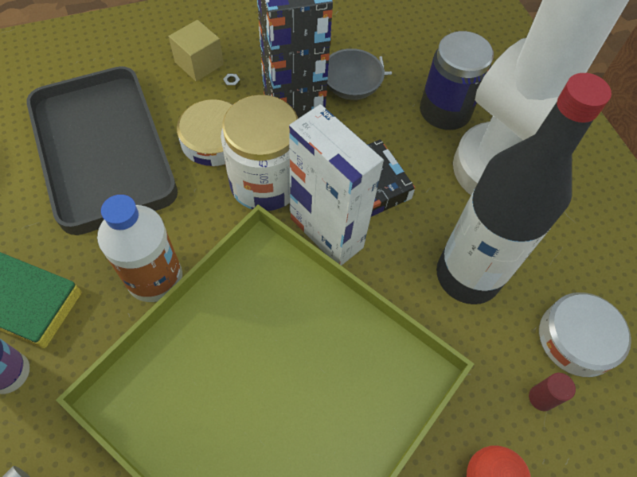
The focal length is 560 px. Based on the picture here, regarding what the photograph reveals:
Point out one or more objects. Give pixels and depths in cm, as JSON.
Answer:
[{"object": "jar", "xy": [259, 151], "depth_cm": 57.9}, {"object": "block", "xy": [197, 50], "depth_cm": 73.6}, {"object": "bowl", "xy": [354, 73], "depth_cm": 78.6}, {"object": "cylinder", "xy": [552, 392], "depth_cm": 53.6}]

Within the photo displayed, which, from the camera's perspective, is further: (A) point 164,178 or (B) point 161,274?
(A) point 164,178

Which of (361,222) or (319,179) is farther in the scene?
(361,222)

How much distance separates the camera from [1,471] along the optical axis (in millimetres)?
533

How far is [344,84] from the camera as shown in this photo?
776mm

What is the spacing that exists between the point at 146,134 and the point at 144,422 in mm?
360

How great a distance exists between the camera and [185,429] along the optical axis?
21.82 inches

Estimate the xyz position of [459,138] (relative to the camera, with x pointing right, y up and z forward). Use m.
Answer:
(0.185, 0.132, 0.743)

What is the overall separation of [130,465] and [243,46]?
22.36 inches

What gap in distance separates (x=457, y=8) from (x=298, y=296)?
0.535 meters

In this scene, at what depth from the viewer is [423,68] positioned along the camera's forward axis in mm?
801

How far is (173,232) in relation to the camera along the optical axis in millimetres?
661

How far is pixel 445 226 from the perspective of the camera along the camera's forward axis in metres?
0.678

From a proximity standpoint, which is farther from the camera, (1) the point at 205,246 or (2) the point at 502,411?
(1) the point at 205,246

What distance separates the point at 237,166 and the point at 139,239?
138mm

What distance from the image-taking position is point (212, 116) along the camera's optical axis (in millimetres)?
701

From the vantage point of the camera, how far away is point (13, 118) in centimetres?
73.2

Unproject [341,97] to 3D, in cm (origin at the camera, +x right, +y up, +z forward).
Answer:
(3.1, 18.8, 75.1)
